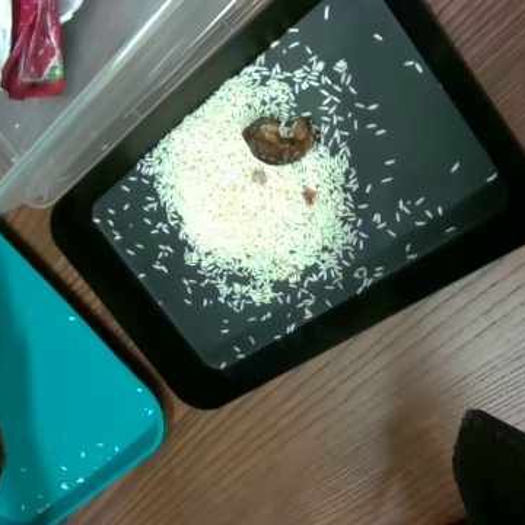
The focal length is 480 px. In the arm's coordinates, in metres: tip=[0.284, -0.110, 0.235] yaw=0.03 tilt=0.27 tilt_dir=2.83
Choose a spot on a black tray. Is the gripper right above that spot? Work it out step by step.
Black tray: at (495, 218)
Going straight down, the gripper lands at: (319, 197)
Offset right in the image ~ 0.107 m
Offset up in the image ~ -0.007 m
Image right, in the arm's axes = (cos(yaw), sin(yaw)) = (cos(0.03), sin(0.03)) = (1.000, 0.030)
Image up, in the arm's axes = (-sin(yaw), cos(yaw)) = (-0.030, 1.000)
Move = offset right * image right + offset up * image up = 0.107 * (1.000, 0.030) + (-0.007) * (-0.030, 1.000) = (0.107, -0.004) m
Goal = tip + move = (0.284, -0.110) + (0.107, -0.004) = (0.391, -0.114) m
Distance to move = sqrt(0.107**2 + (-0.004)**2) = 0.107 m
Lined up (within 0.02 m)? 0.107 >= 0.02, so no
